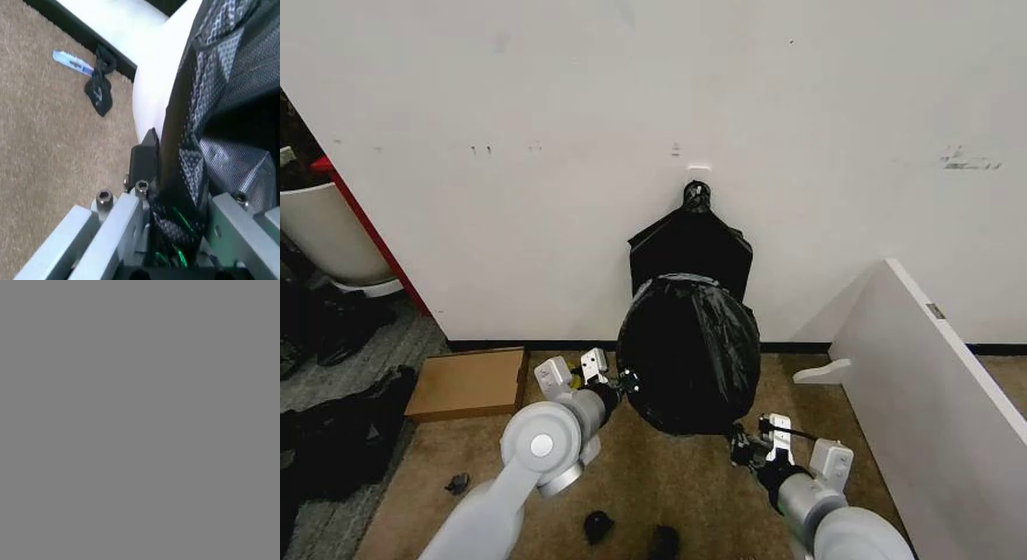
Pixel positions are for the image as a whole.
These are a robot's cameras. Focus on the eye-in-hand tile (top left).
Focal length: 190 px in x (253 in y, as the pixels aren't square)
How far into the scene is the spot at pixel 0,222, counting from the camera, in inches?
Looks like 13.5 inches.
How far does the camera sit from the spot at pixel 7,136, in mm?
Approximately 374 millimeters.
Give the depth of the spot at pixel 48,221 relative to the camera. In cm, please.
About 39.1 centimeters from the camera.
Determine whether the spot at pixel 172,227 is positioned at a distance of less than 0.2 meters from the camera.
Yes.
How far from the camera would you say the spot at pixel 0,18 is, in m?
I'd estimate 0.400 meters.
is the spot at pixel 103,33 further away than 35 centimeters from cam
Yes.
